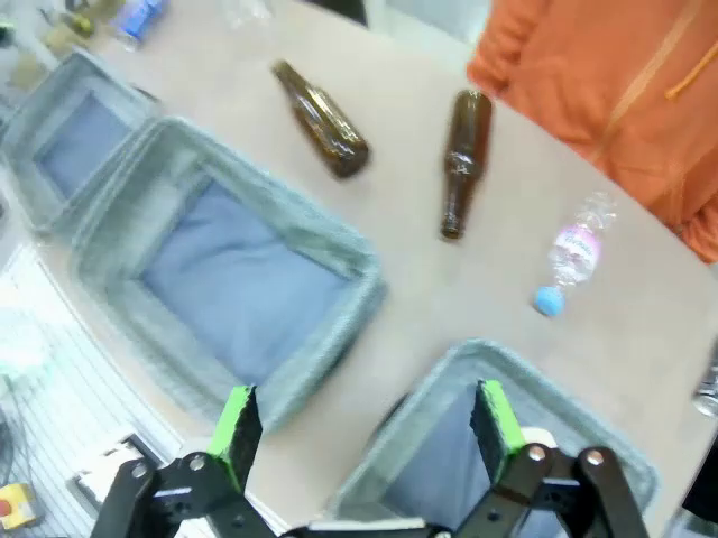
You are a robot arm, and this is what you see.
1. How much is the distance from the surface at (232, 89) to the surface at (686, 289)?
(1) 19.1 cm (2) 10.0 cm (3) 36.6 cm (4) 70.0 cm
4
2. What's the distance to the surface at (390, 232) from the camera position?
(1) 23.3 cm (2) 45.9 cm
2
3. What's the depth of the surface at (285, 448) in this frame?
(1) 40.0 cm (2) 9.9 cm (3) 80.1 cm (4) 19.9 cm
1
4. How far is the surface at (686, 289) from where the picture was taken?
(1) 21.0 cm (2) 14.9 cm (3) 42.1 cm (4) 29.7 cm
3
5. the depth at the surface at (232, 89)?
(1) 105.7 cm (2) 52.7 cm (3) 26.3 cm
2
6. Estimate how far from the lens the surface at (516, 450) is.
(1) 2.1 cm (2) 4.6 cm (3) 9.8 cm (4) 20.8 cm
3
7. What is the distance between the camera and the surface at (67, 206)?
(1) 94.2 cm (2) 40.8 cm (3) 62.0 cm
2
